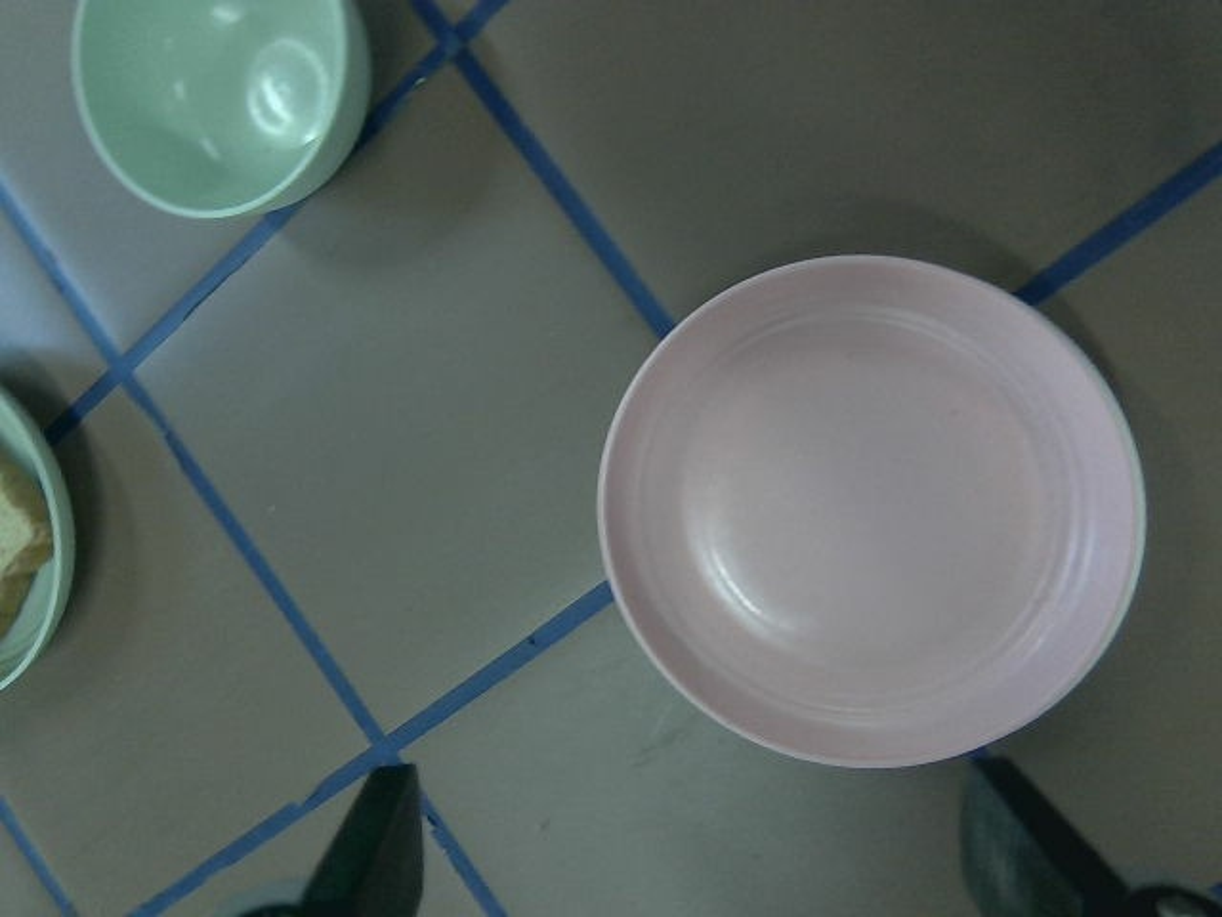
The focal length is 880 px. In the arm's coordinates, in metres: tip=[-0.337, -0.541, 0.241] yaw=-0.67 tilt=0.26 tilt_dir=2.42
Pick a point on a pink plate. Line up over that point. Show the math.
Pink plate: pixel (871, 501)
Going straight down, the gripper lands at: (781, 550)
Offset right in the picture: about 0.037 m
Offset up in the picture: about 0.023 m
Picture right, in the arm's axes = (cos(yaw), sin(yaw)) = (cos(-0.67), sin(-0.67)) = (0.784, -0.621)
Picture up, in the arm's axes = (-sin(yaw), cos(yaw)) = (0.621, 0.784)
Move = offset right * picture right + offset up * picture up = 0.037 * (0.784, -0.621) + 0.023 * (0.621, 0.784) = (0.043, -0.005) m
New position = tip + move = (-0.337, -0.541) + (0.043, -0.005) = (-0.294, -0.546) m
Length of the move = sqrt(0.043^2 + (-0.005)^2) = 0.043 m
Already lined up (within 0.02 m)? 0.043 >= 0.02, so no
